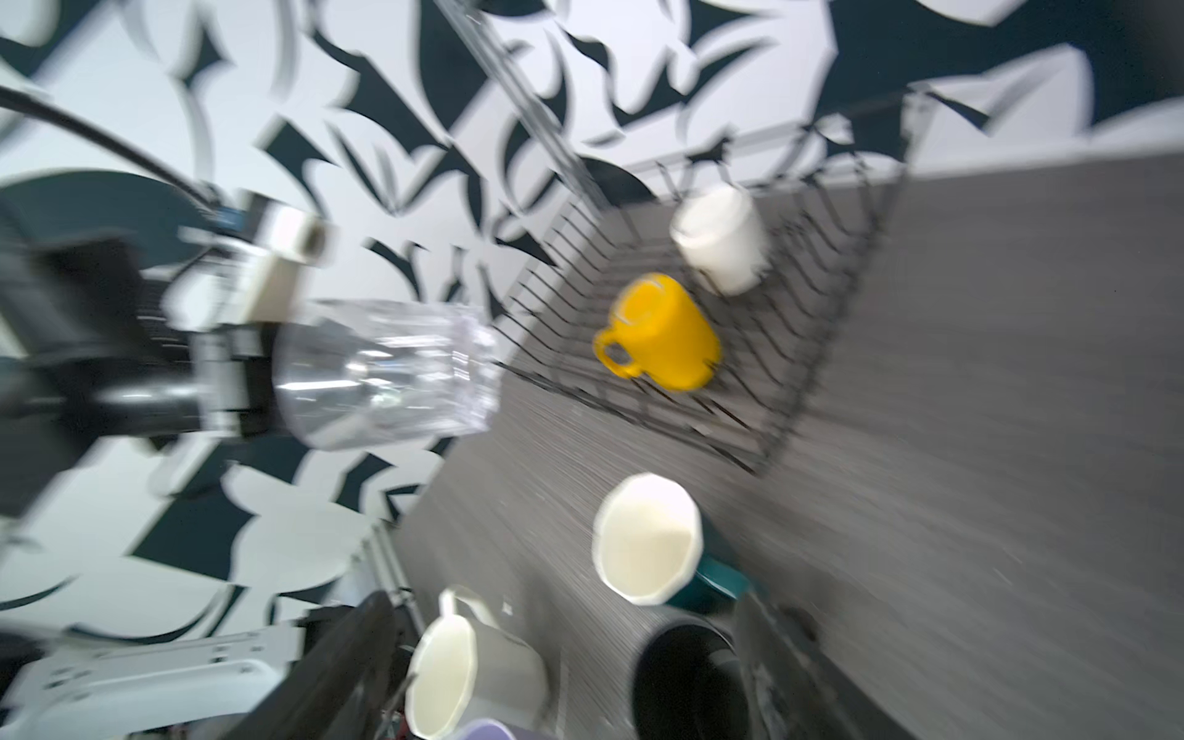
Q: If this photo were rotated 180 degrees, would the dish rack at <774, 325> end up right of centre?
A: no
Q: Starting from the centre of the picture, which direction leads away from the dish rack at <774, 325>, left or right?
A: left
